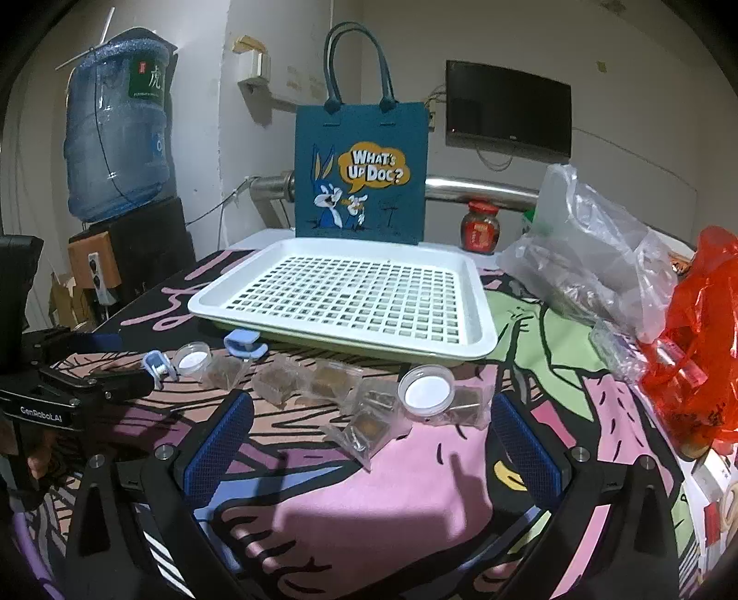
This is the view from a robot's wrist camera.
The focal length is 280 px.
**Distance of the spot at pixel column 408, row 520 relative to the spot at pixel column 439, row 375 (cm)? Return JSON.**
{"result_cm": 10.9}

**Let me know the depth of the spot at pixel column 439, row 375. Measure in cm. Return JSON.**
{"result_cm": 20.6}

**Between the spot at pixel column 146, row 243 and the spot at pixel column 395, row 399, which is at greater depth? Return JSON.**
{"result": "spot at pixel column 146, row 243"}

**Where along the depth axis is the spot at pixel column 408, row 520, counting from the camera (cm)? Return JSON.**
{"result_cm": 12.7}

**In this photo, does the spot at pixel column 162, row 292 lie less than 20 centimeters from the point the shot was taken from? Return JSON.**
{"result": false}

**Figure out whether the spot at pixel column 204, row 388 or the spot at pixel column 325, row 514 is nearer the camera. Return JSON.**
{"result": "spot at pixel column 325, row 514"}

